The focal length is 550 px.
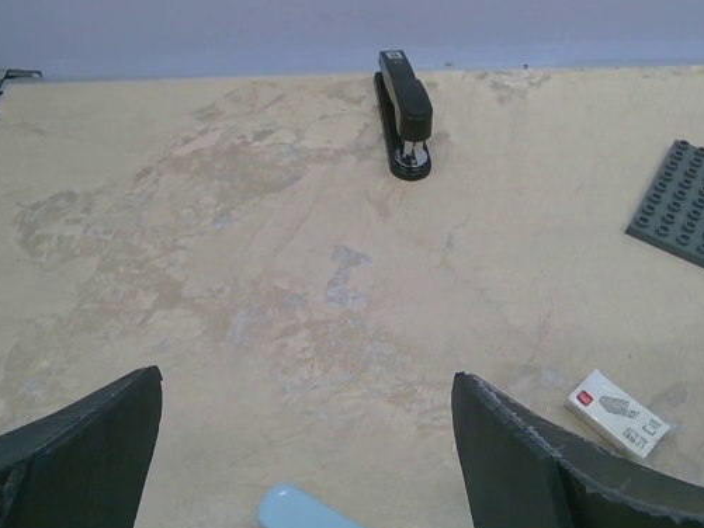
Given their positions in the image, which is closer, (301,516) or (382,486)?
(301,516)

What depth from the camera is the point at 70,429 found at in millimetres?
95

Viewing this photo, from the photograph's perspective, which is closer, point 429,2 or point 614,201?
point 614,201

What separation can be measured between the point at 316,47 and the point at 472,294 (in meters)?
0.342

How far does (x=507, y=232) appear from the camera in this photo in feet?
1.470

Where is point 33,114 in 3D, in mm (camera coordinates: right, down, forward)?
(-320, -150, 544)

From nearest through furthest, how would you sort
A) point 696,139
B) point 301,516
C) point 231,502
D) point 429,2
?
point 301,516 < point 231,502 < point 696,139 < point 429,2

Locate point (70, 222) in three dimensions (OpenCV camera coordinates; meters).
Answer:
(-0.237, -0.035, 0.454)

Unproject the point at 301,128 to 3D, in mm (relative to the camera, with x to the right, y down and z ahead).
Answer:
(-49, -128, 528)

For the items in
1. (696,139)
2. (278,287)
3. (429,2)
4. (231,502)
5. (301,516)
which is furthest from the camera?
(429,2)

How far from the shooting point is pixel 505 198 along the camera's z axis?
47.2 cm

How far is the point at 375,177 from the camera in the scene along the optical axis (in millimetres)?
487

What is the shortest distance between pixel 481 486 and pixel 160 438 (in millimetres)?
275

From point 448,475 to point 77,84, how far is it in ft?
1.743

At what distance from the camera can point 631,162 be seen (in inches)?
19.73

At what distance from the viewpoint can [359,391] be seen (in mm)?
362

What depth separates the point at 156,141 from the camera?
0.518m

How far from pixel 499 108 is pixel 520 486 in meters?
0.505

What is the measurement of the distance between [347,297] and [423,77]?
0.286m

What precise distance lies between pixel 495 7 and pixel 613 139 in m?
0.184

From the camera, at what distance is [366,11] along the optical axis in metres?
0.573

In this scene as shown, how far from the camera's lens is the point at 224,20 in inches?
22.60

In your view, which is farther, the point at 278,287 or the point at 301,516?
the point at 278,287
